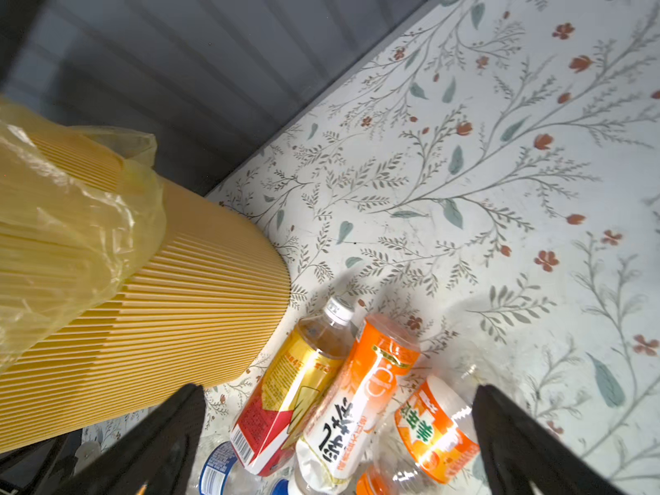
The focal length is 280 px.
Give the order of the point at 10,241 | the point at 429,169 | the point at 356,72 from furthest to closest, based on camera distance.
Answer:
the point at 356,72 > the point at 429,169 > the point at 10,241

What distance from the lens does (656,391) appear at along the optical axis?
0.609ft

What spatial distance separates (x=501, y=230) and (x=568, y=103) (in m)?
0.12

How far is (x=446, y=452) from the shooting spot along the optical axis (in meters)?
0.20

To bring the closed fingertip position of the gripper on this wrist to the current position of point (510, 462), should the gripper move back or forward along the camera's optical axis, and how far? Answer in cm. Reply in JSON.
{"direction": "back", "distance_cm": 1.8}

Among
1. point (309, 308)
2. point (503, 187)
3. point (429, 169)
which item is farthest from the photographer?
point (309, 308)

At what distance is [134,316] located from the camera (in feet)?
0.71

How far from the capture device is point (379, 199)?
334 mm

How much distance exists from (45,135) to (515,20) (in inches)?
16.76

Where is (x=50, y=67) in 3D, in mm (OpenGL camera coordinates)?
(-328, 199, -333)

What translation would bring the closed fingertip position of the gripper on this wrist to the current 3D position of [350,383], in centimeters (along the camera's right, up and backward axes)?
(1.6, -6.7, -16.0)

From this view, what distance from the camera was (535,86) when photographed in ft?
0.86

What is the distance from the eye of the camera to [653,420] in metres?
0.18

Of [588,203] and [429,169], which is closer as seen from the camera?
[588,203]

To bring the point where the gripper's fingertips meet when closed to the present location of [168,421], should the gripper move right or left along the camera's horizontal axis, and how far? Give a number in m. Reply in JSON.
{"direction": "left", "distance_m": 0.047}

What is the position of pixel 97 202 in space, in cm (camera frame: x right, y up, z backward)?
(-14.6, 2.7, -17.8)

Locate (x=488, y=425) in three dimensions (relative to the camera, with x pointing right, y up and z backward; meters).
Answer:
(0.049, -0.052, -0.086)

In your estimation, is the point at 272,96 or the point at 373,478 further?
the point at 272,96

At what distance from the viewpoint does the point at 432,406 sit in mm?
210

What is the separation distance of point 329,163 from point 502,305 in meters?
0.27

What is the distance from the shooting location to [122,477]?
0.06 meters

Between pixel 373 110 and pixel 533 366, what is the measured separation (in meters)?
0.32

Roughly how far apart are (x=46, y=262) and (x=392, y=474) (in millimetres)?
269

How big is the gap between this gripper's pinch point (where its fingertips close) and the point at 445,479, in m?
0.18

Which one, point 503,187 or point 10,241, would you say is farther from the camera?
point 503,187

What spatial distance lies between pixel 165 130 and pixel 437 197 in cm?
41.8

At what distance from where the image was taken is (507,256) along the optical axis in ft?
0.82
